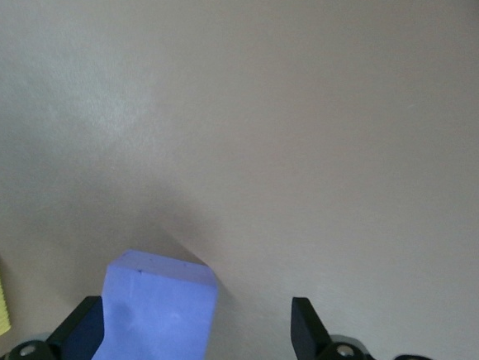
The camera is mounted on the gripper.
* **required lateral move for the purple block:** left
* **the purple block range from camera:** 16.7 cm
